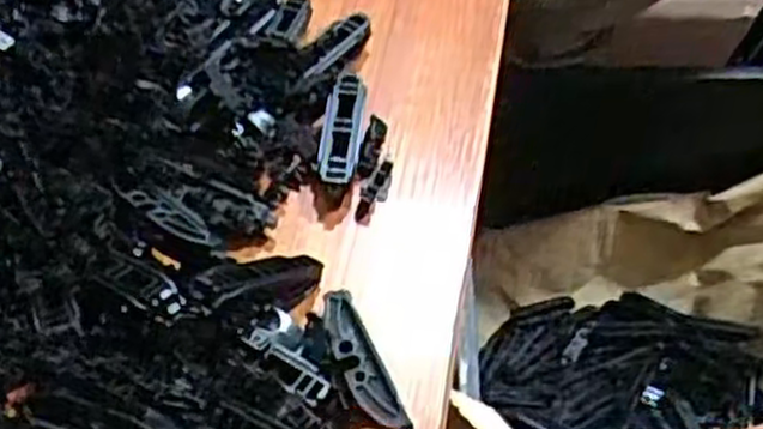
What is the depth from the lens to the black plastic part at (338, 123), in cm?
48.0
